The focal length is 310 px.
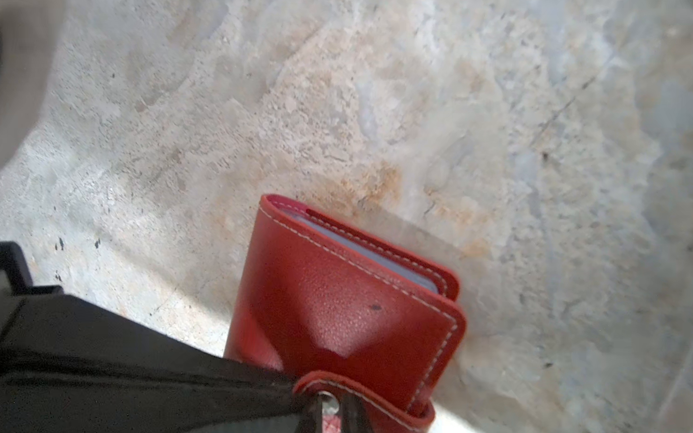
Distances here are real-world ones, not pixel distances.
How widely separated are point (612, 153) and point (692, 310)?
0.039 metres

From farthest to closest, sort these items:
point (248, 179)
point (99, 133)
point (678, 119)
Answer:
point (99, 133), point (248, 179), point (678, 119)

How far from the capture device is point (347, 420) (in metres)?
0.078

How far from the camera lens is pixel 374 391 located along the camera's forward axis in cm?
8.9

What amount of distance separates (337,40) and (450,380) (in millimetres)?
113

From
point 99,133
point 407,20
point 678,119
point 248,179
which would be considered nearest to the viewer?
point 678,119

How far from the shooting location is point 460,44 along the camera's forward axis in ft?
0.312

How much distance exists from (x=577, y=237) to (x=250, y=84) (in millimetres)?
122

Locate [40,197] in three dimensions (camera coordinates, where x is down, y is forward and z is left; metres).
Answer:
(-0.013, 0.217, 0.221)

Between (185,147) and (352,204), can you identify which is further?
(185,147)

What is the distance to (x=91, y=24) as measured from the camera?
0.566ft

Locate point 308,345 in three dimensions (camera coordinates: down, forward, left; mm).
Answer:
(39, 97, 12)

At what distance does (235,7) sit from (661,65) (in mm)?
136

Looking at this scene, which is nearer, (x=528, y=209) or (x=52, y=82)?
(x=528, y=209)

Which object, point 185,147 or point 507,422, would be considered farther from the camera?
point 185,147

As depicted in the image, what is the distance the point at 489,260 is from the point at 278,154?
0.275 ft

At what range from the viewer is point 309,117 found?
0.388ft

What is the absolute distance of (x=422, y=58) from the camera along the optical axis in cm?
10.0

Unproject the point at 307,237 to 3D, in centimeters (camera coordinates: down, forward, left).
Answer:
(0.7, 9.6, 1.3)

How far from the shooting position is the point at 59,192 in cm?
20.4

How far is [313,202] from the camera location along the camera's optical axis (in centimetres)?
12.0

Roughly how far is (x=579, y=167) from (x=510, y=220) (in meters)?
0.020

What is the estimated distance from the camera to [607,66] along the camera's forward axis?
0.082 metres
